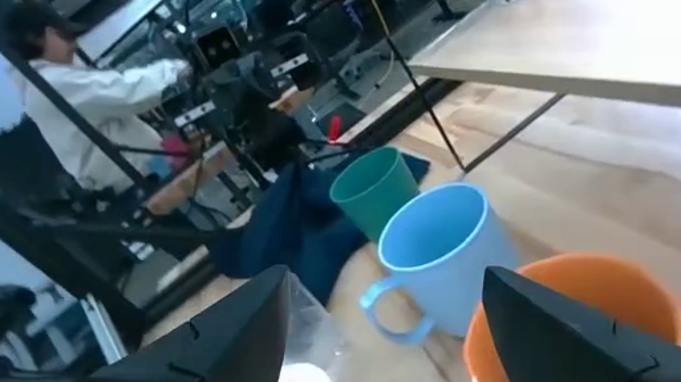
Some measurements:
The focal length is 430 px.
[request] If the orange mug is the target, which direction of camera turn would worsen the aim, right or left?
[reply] left
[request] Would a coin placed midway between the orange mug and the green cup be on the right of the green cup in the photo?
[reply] yes
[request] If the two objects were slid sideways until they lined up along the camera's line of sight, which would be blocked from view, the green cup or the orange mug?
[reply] the green cup
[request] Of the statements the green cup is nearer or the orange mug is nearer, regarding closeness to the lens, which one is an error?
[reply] the green cup is nearer
